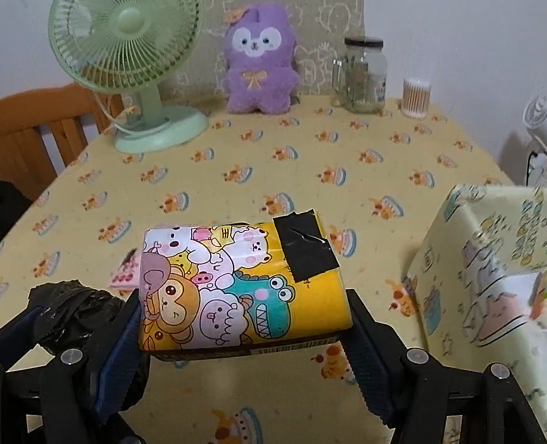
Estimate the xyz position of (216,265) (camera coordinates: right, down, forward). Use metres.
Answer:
(-0.020, 0.016, 0.108)

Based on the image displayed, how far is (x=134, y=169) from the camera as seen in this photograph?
405 millimetres

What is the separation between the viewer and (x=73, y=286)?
0.438 feet

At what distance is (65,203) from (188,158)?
18.7cm

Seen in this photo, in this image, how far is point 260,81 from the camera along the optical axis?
50.0 centimetres

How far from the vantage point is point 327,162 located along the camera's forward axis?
392mm

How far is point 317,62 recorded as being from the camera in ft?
1.887

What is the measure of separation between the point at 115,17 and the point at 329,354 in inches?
16.45

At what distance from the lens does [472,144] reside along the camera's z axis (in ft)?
1.433

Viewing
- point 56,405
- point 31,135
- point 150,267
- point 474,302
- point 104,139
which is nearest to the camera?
point 56,405

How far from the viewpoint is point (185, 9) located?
1.084 ft

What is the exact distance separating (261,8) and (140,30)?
11.34 inches

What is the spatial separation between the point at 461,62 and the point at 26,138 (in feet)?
3.756

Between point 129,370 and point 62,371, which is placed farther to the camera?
point 129,370

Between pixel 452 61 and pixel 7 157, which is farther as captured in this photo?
pixel 7 157

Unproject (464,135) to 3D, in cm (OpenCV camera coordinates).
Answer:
(34.5, -15.0, 46.2)

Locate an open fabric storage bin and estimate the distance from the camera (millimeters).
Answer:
[472, 262], 136 millimeters

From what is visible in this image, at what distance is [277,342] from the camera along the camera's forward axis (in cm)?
9.4
